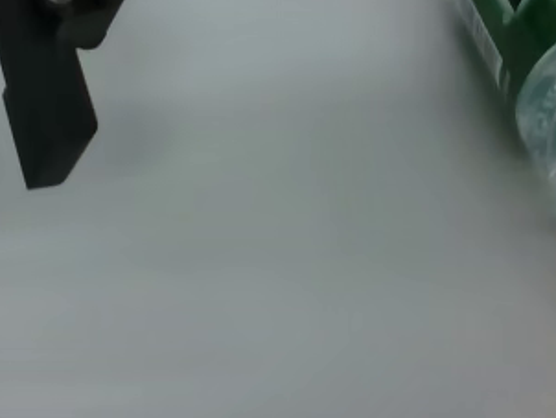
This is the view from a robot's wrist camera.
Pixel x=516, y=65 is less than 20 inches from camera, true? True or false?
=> True
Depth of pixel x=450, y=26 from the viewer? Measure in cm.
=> Roughly 31.1 centimetres
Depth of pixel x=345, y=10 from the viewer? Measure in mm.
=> Roughly 312 millimetres
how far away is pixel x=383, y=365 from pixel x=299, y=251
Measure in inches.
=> Roughly 1.3 inches
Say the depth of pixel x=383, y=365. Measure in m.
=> Roughly 0.250 metres
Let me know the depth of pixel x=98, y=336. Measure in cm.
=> Roughly 24.8 centimetres
